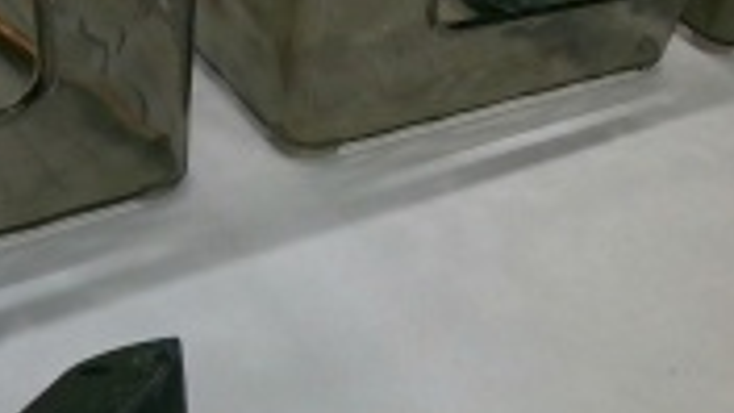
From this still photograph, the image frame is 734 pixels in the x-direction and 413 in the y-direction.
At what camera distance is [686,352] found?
20.2 centimetres

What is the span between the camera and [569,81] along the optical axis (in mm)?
278

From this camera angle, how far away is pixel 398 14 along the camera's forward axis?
0.219m

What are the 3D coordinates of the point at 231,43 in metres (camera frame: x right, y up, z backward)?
(-0.033, 0.040, -0.239)

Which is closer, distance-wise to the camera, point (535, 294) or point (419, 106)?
point (535, 294)

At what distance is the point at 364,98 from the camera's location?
0.757 ft

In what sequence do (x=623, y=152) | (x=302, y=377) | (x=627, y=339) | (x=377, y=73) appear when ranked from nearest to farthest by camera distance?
(x=302, y=377), (x=627, y=339), (x=377, y=73), (x=623, y=152)

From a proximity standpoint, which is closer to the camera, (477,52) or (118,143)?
(118,143)

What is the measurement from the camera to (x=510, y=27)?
24.6cm

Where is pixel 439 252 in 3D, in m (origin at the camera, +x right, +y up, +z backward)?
(0.018, -0.011, -0.215)

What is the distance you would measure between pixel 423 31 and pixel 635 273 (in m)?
0.079

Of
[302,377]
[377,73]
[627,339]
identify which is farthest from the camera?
[377,73]

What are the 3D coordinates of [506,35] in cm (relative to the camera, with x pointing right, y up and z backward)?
(3.8, 4.5, -24.7)

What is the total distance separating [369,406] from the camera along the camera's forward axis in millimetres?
176

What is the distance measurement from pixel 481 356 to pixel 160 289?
0.225 feet

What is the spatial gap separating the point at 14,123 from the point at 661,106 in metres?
0.195

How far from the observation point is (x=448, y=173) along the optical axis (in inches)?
9.46

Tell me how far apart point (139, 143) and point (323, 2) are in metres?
0.050

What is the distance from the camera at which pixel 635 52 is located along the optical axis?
290 mm

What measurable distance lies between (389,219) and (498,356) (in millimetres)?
47

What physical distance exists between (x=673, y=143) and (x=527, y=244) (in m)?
0.078

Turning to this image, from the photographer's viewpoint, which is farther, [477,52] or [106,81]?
[477,52]

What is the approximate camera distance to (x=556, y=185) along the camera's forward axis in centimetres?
24.5
